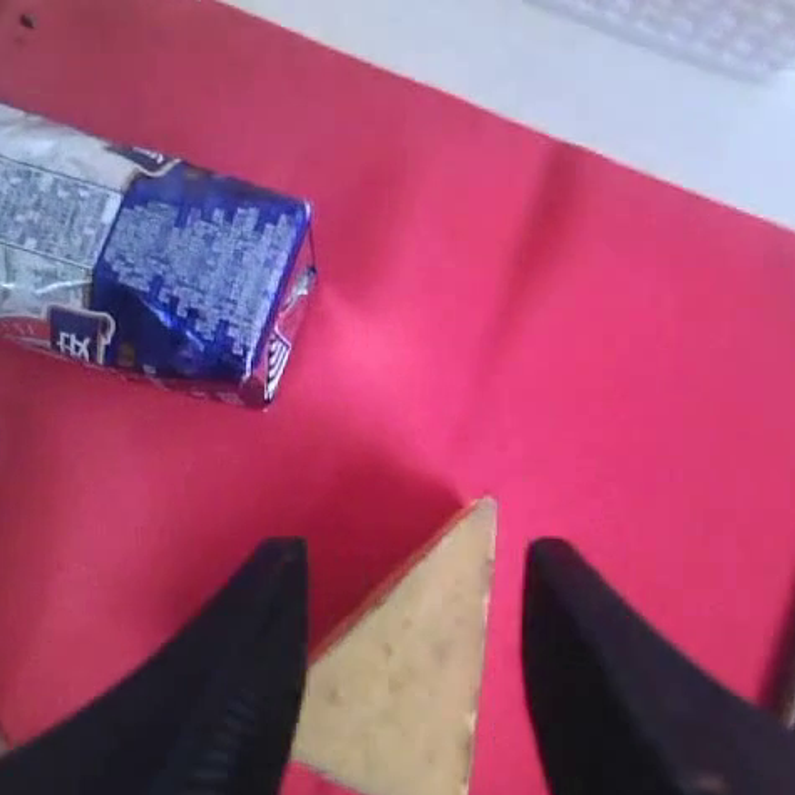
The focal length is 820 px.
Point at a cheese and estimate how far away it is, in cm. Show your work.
Location: (397, 687)
Opposite edges: (329, 638), (484, 656)
Size in the image = sqrt((484 - 329)^2 + (656 - 638)^2) = 156 px
Physical size ≈ 3.3 cm
Depth = focal length * physical size / size in the image = 820 * 3.3 / 156 = 17.3 cm
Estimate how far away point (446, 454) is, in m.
0.21
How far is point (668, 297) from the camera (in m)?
0.23
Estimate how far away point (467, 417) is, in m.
0.22
